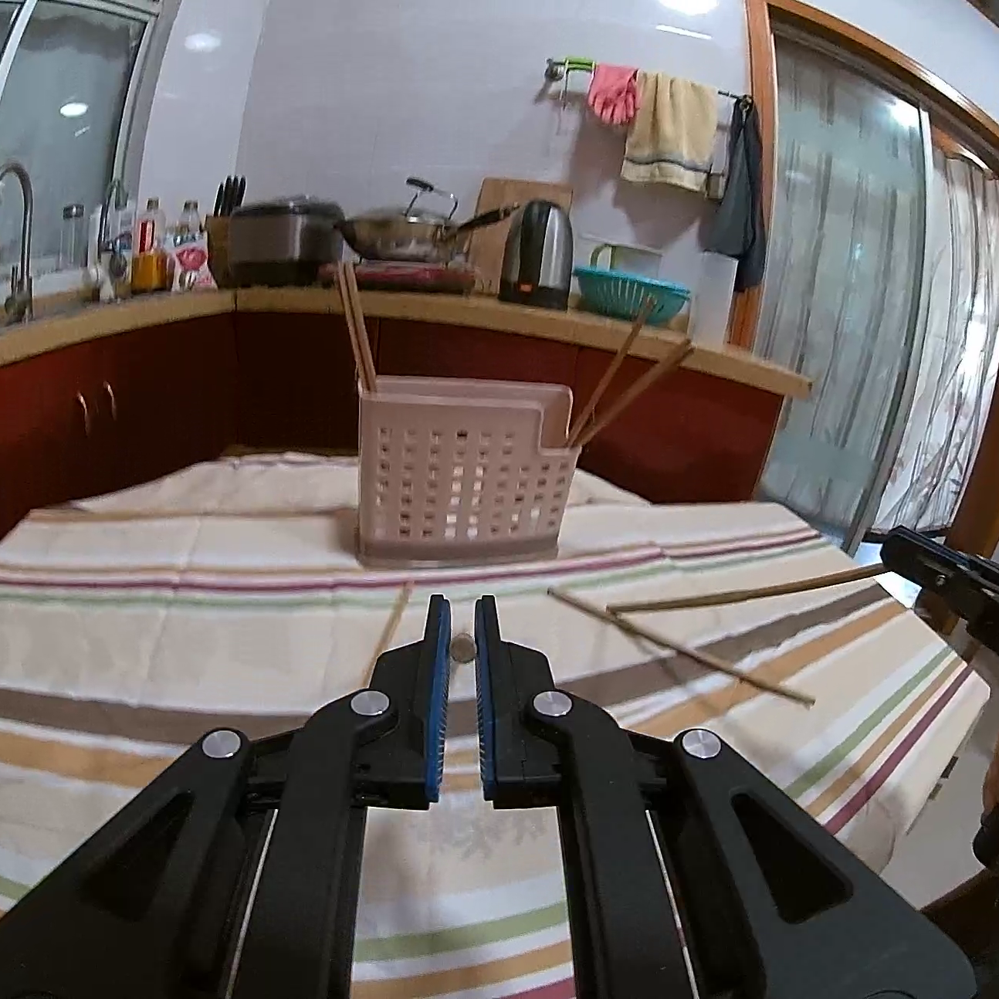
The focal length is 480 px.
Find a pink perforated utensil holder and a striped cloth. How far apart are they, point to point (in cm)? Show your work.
Pink perforated utensil holder: pixel (464, 464), depth ≈ 36.3 cm
Striped cloth: pixel (125, 624), depth ≈ 27.5 cm
Gap in the image plane ≈ 27.5 cm
Depth gap = 36.3 - 27.5 = 8.8 cm
Distance = √(gap in the image plane² + depth gap²) = √(27.5² + 8.8²) = 28.9 cm
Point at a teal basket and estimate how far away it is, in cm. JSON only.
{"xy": [610, 292], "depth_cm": 95.0}
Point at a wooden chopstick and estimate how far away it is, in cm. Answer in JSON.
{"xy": [623, 624], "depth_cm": 34.7}
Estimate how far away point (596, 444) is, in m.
0.795
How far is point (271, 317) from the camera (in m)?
0.872
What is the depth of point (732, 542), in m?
0.494
